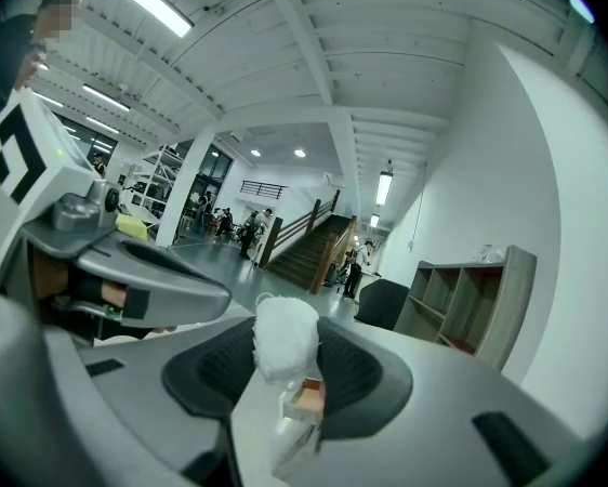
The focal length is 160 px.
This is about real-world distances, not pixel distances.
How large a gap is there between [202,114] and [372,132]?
9.658 feet

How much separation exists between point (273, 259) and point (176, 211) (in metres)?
2.41

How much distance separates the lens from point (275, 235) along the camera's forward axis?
375.4 cm

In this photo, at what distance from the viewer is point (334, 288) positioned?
14.845 feet

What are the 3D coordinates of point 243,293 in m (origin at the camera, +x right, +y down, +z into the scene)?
(-0.773, 0.659, 1.982)

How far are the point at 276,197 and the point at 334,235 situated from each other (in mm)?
3058

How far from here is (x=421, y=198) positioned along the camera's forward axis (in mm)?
1944

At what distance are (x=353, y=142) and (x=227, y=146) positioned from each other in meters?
5.32

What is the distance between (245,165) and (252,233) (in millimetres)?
3202

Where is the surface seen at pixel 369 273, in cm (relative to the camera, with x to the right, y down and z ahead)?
(156.9, 71.1, 376.3)

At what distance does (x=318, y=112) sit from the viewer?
5.080 ft

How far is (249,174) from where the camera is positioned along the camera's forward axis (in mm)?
5883

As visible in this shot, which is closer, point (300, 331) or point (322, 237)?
point (300, 331)

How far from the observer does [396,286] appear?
119.3cm

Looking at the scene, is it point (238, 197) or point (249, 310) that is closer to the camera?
point (249, 310)

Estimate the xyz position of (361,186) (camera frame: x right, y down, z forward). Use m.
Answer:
(1.305, -1.263, 3.456)

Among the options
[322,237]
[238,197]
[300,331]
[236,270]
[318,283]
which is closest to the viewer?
[300,331]

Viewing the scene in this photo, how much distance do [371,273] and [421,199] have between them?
2.25 meters

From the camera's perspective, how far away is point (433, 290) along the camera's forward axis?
764 millimetres

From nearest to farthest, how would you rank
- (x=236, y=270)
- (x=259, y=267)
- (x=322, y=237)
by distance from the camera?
(x=236, y=270) < (x=259, y=267) < (x=322, y=237)

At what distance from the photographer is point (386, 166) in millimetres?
2459

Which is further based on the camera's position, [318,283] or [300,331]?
[318,283]

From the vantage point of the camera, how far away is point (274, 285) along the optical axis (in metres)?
2.86
